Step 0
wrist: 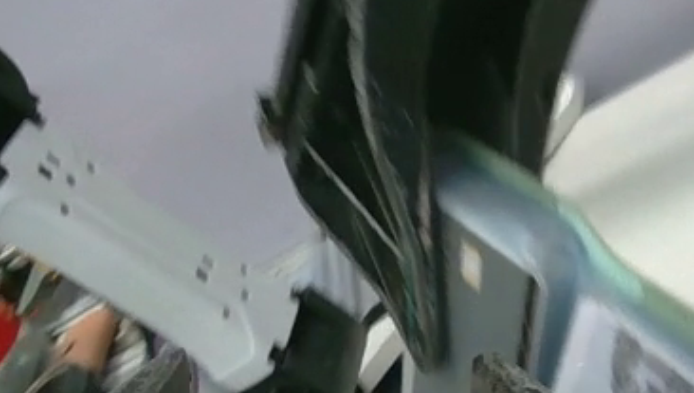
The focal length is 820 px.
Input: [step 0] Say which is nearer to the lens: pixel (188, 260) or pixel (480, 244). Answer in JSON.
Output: {"result": "pixel (480, 244)"}
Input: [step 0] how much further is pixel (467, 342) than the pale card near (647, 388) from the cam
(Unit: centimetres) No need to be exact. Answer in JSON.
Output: {"result_cm": 6}
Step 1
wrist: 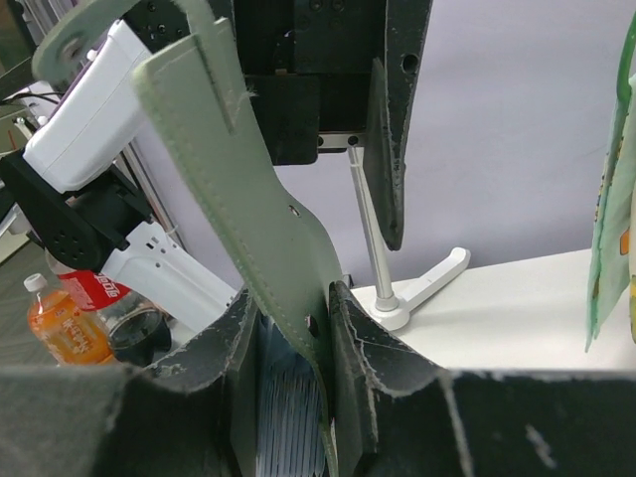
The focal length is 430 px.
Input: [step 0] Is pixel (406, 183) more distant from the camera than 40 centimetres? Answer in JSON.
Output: {"result": false}
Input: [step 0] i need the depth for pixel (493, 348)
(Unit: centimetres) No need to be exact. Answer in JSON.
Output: {"result_cm": 22}
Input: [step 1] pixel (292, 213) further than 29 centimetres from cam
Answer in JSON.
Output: {"result": false}
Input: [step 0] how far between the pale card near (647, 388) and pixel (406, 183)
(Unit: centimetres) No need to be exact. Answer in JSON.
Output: {"result_cm": 9}
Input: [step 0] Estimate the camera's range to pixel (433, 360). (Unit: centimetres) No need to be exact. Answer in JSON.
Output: {"result_cm": 25}
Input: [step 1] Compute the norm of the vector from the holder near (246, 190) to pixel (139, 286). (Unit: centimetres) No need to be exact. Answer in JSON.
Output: {"result_cm": 38}
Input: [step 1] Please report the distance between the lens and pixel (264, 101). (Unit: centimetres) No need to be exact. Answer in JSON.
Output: {"result_cm": 21}
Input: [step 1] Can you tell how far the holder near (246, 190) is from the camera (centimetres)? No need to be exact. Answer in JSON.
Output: {"result_cm": 10}
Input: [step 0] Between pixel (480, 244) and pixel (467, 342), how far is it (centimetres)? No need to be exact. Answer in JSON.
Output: {"result_cm": 3}
